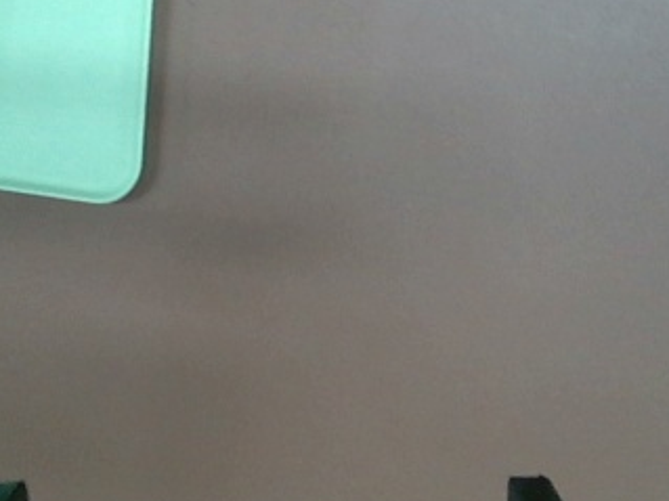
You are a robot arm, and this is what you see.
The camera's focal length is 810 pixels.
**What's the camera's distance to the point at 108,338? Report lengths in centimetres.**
64.6

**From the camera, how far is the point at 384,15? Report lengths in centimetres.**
55.4

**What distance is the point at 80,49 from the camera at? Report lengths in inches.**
23.0

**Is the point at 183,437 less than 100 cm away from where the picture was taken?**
Yep

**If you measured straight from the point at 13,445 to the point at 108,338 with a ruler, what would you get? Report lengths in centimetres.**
13.3

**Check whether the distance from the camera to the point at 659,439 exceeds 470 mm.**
Yep

